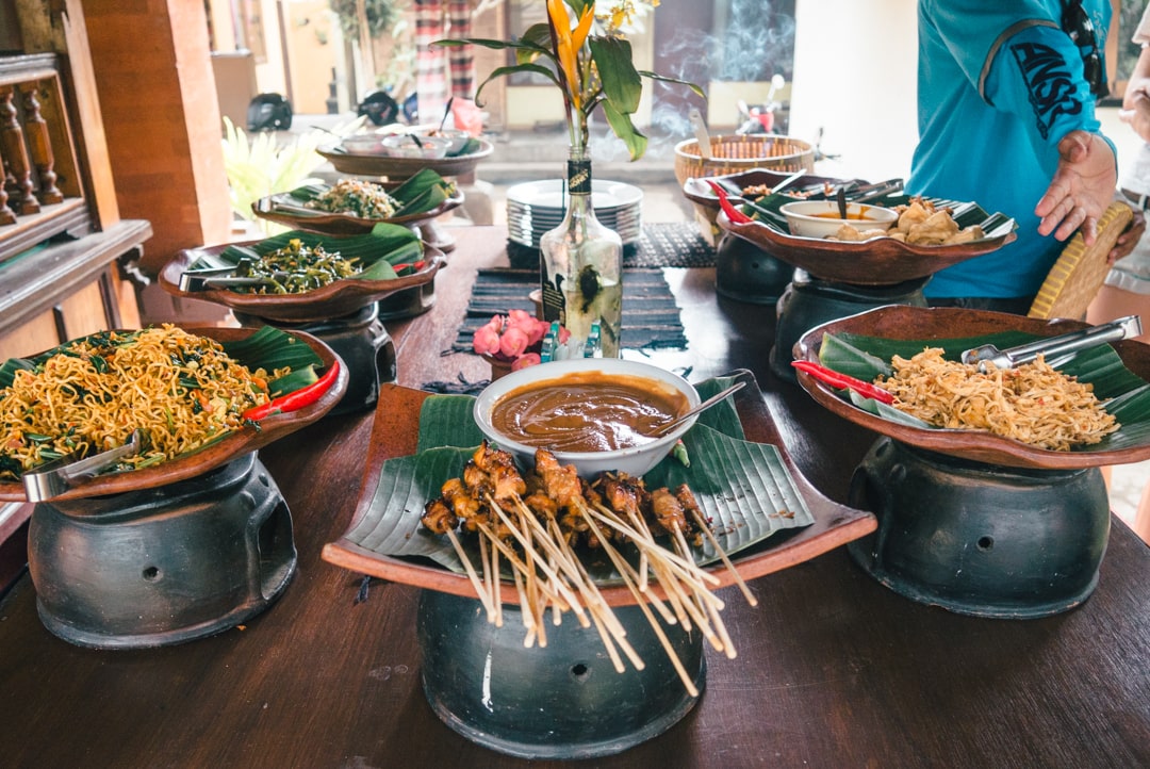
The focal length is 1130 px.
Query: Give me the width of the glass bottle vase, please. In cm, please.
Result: 9 centimetres.
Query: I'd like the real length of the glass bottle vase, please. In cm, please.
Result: 22 centimetres.
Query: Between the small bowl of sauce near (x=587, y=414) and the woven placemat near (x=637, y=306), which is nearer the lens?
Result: The small bowl of sauce.
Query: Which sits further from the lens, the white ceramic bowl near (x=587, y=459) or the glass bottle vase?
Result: The glass bottle vase.
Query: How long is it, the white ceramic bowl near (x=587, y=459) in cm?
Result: 16 centimetres.
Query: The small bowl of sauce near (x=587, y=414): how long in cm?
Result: 17 centimetres.
